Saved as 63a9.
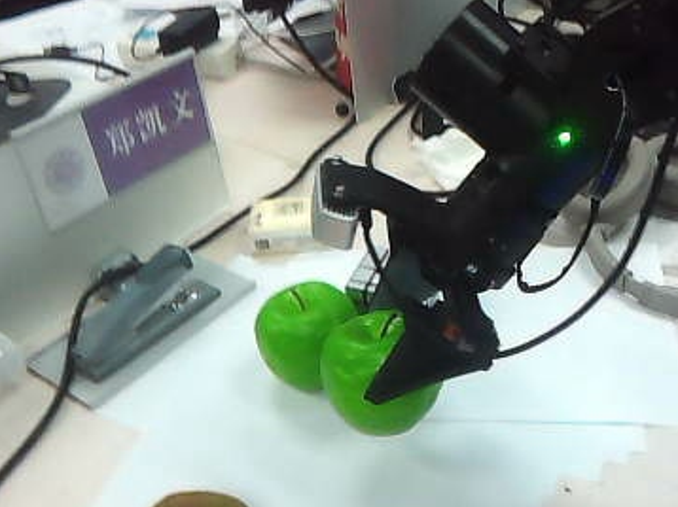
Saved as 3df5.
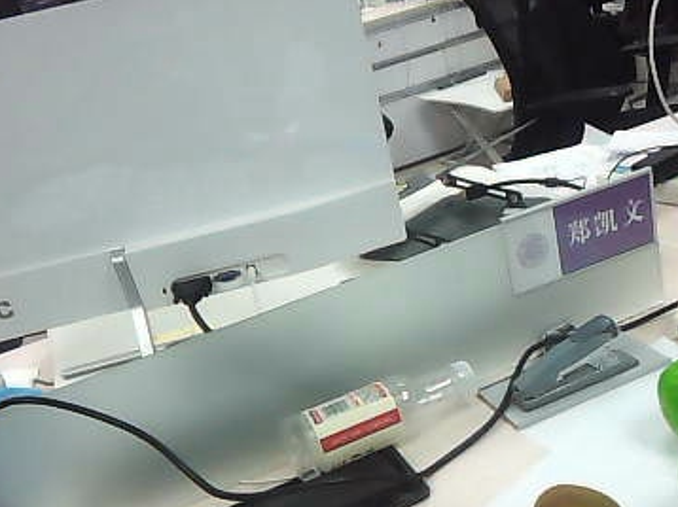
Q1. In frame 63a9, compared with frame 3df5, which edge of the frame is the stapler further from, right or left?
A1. right

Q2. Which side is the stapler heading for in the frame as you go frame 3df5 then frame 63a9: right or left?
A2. left

